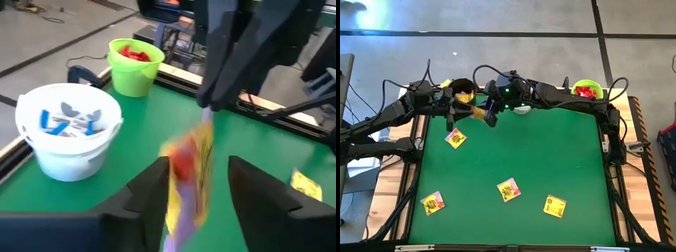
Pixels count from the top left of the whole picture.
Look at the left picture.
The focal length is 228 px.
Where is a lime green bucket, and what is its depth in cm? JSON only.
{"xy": [135, 66], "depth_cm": 56.6}
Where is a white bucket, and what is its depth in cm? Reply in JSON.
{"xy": [71, 130], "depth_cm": 39.3}
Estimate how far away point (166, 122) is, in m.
0.593
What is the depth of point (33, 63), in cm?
218.6
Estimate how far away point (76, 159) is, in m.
0.347
